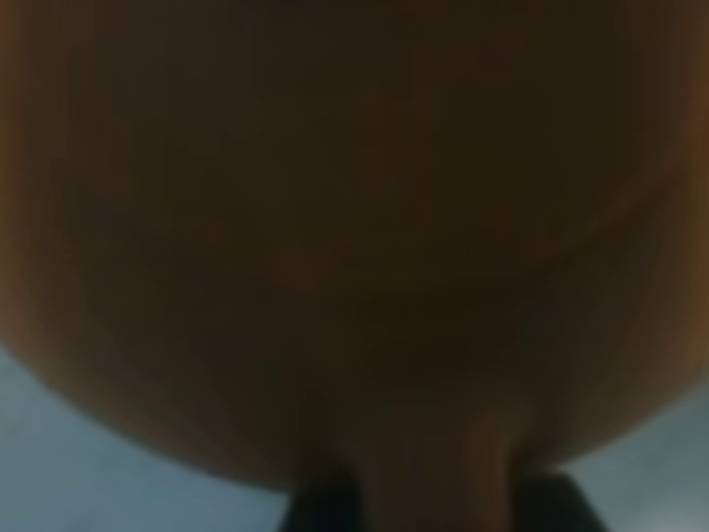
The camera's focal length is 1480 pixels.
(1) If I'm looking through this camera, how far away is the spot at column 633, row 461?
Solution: 8.8 inches.
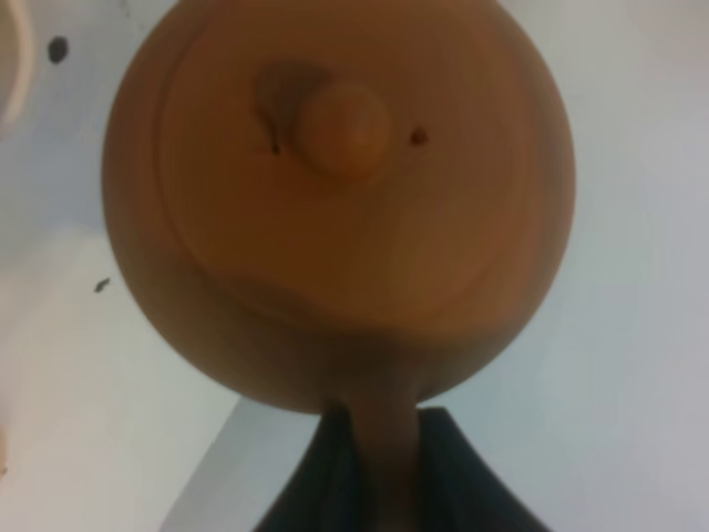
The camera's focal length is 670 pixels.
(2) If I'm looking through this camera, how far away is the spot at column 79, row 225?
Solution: 9.7 inches.
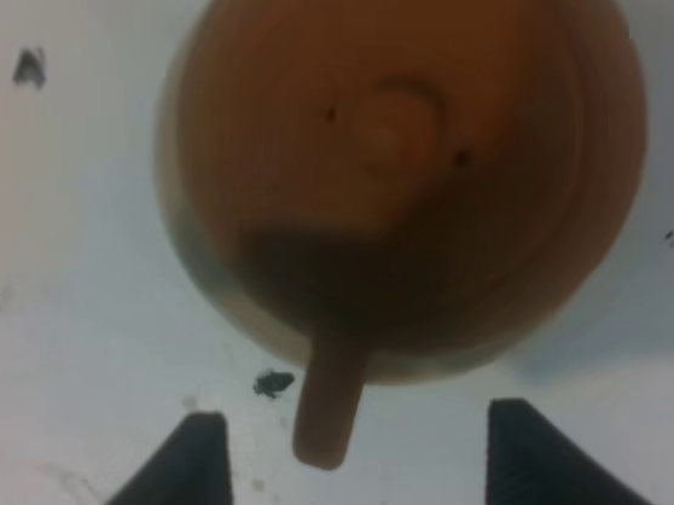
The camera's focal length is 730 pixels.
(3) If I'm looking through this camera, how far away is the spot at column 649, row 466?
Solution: 7.3 inches.
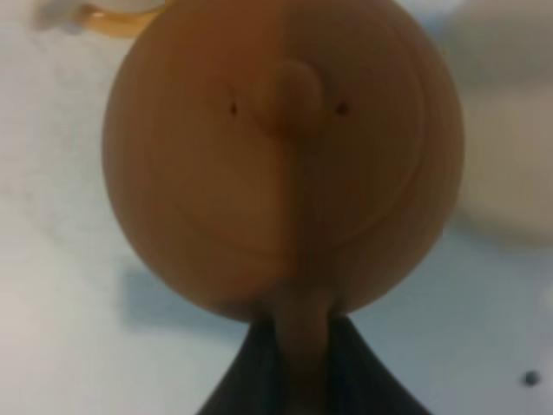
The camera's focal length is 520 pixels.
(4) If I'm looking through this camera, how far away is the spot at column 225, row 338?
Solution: 7.9 inches.
